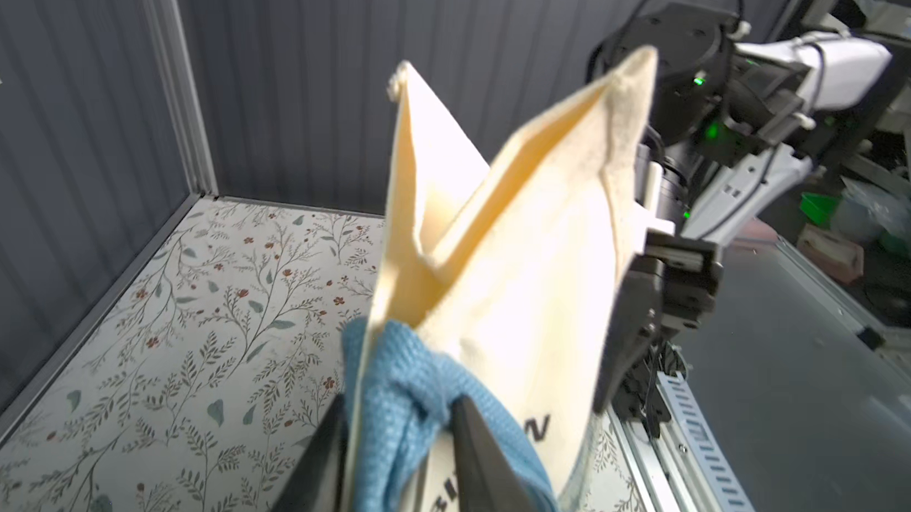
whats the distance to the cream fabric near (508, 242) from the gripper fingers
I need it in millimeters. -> 50 mm
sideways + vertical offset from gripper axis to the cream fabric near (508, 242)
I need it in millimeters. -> right: 30 mm, up: 32 mm
